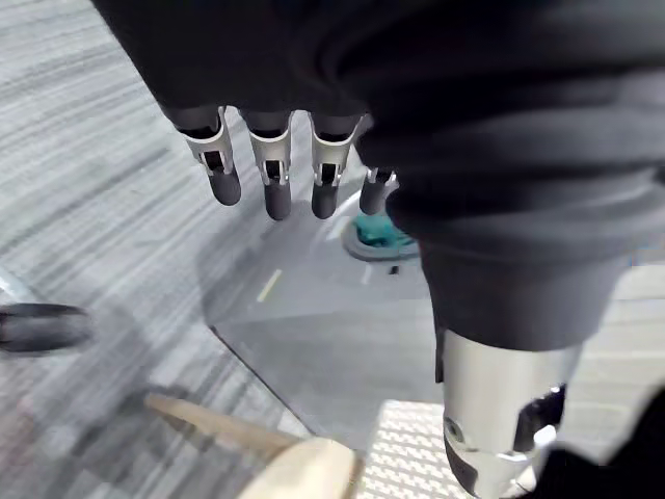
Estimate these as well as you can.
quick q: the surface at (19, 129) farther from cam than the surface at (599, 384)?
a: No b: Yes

b

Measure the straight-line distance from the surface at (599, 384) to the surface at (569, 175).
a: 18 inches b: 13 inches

a

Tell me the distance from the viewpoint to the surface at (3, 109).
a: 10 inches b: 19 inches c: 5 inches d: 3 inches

b

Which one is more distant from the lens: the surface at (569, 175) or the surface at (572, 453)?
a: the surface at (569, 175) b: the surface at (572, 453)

b

